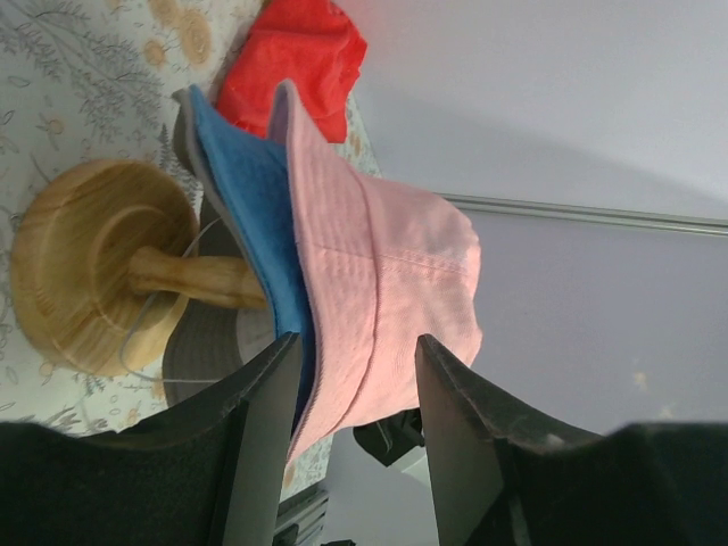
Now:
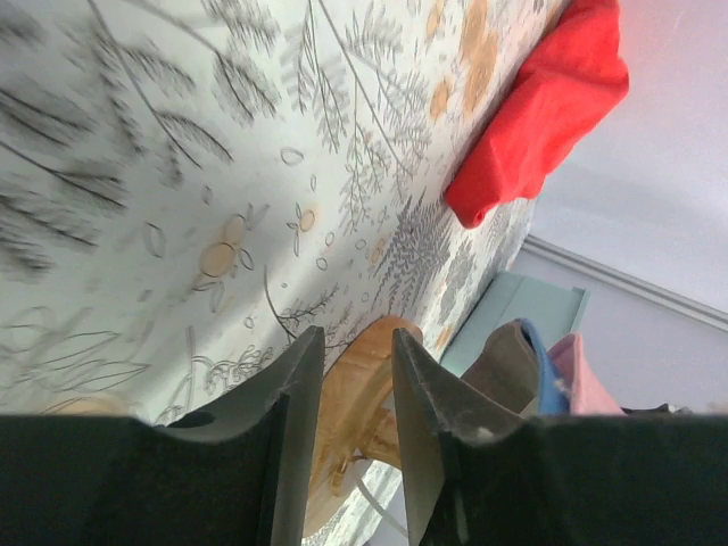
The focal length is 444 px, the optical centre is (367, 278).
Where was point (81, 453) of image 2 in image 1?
on the gripper
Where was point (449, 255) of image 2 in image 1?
hidden
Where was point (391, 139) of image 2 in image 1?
[114, 78]
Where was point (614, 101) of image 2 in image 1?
[339, 44]
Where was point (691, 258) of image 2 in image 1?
[500, 165]
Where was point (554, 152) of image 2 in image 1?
[318, 94]
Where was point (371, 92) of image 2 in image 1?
[73, 45]
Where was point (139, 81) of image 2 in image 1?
out of view
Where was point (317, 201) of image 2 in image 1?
[59, 115]
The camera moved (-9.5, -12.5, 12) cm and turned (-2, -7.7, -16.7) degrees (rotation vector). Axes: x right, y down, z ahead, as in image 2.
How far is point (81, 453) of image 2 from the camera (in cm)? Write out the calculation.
In image 1: it moves with the camera, so can't triangulate
Estimated depth: about 3.3 cm
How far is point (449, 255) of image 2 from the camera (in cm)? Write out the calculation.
In image 1: hidden, so can't triangulate
Estimated depth: about 38.4 cm
